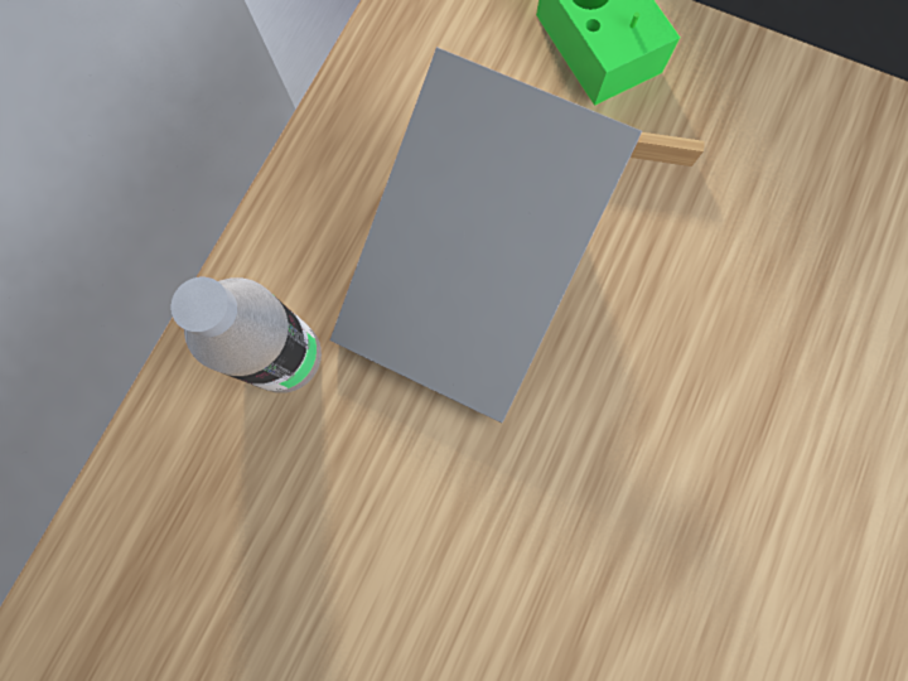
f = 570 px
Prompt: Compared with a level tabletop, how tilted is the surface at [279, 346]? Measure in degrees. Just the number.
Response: 88

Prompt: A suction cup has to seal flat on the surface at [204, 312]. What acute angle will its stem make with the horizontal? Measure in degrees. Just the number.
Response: 90

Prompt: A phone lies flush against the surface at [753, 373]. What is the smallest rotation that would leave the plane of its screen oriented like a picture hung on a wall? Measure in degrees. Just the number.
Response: 90

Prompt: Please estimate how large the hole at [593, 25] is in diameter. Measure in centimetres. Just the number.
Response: 1.2

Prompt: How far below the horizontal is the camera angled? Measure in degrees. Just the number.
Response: 78

